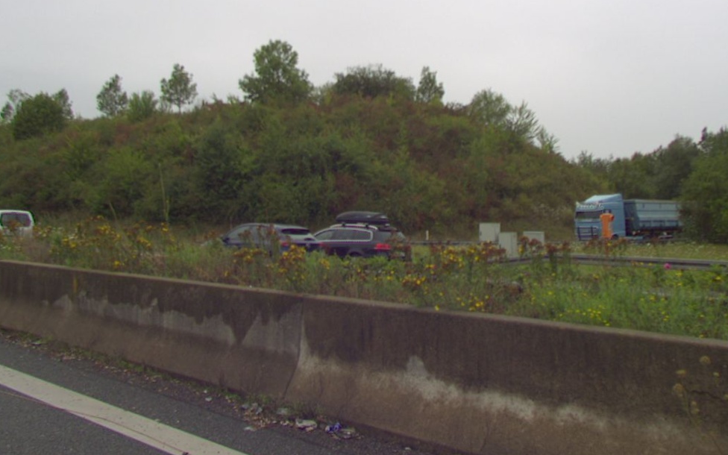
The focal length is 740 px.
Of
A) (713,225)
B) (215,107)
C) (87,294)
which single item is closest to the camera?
(87,294)

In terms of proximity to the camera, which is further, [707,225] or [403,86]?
[403,86]

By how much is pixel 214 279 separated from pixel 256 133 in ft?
204

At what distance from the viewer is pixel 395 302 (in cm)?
586

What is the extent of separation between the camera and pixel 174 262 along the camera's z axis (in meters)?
7.96

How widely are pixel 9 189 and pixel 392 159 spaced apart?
1528 inches

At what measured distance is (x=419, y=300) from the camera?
5452 millimetres

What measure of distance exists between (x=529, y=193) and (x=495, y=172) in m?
4.35

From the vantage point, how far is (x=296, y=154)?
6053cm

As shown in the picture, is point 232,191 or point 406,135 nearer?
point 232,191

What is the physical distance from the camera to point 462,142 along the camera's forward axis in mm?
72712

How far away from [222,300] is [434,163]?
209 ft

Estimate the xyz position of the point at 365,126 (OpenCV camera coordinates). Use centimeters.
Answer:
(16, -951, 7173)

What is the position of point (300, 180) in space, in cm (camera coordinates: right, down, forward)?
(-509, -375, 5951)

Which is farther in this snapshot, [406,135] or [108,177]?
[406,135]

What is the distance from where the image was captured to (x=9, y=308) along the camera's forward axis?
29.6 ft

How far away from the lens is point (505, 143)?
7336 cm

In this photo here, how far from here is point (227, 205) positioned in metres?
58.2

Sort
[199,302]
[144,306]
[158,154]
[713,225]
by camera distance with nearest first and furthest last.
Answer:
[199,302] → [144,306] → [713,225] → [158,154]

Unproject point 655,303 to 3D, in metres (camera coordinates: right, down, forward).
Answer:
(1.71, 0.43, 4.45)

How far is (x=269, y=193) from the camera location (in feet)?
192

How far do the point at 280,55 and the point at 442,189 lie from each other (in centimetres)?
2641

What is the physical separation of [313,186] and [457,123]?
19217 mm
